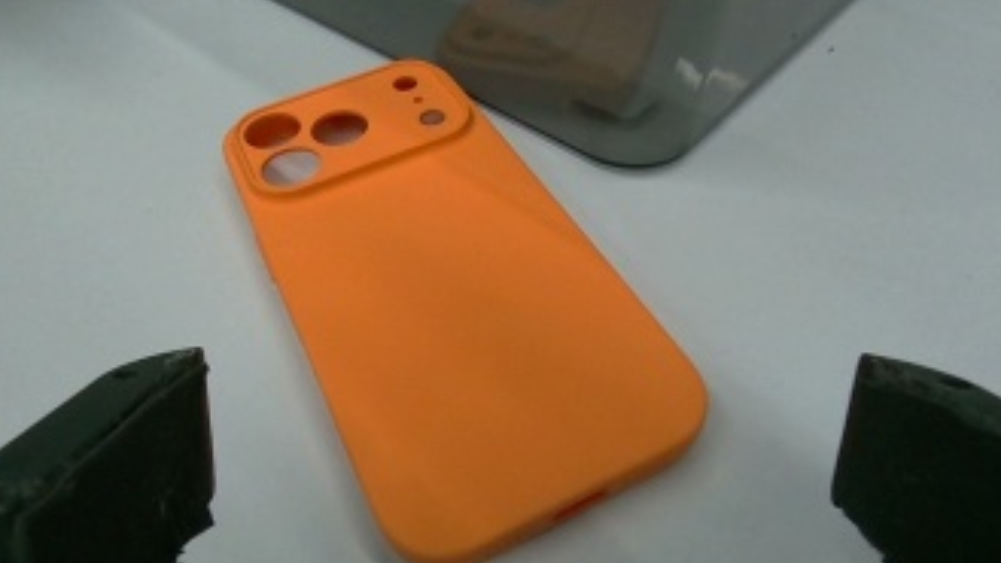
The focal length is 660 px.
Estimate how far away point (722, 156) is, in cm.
19.7
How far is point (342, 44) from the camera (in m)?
0.246
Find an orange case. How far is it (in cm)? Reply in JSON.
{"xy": [515, 394], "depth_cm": 14.1}
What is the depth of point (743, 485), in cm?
13.6
